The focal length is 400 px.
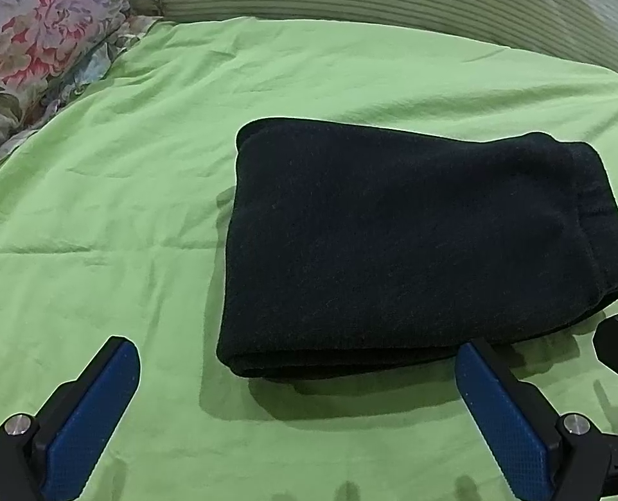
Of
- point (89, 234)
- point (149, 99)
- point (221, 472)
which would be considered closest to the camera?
point (221, 472)

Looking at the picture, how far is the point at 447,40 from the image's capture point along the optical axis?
394mm

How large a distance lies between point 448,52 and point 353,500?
424mm

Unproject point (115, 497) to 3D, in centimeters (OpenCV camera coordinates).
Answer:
(-9.3, 12.4, 15.1)

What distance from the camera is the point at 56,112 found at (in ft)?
1.22

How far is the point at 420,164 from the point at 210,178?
0.532 ft

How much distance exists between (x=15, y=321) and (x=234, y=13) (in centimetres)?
44.4

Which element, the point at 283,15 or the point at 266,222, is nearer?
the point at 266,222

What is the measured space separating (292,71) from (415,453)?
344 millimetres

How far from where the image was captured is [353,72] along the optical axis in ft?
1.17

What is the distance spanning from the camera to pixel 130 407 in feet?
0.61

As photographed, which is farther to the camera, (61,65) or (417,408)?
(61,65)

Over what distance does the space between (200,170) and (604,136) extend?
0.40 m

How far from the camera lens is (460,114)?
32.6cm

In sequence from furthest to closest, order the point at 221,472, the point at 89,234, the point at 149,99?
the point at 149,99
the point at 89,234
the point at 221,472

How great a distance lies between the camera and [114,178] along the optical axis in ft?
0.94

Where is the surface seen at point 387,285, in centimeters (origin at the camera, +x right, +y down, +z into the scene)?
(3.6, 1.6, 17.7)

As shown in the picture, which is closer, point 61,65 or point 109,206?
point 109,206

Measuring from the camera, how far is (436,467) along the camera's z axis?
173 mm

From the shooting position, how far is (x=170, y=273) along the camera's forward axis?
24.8 cm

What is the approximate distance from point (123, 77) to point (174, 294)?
30.1 centimetres

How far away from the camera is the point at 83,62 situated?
1.287 ft

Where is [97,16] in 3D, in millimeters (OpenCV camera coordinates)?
(-265, -289, 380)
